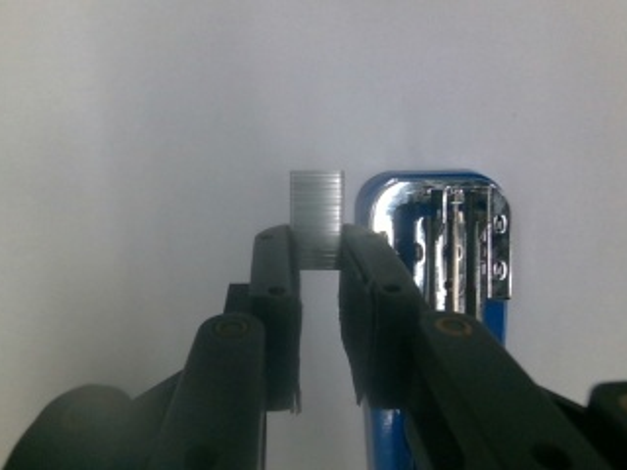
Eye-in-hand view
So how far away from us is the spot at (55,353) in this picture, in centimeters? ~17.7 centimeters
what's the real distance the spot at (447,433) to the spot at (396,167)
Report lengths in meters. ~0.131 meters
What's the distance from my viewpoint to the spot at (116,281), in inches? ~6.9 inches
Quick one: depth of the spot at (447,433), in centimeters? ~6.2 centimeters
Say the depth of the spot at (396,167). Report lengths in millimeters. ~179 millimeters
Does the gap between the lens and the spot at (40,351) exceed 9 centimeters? yes
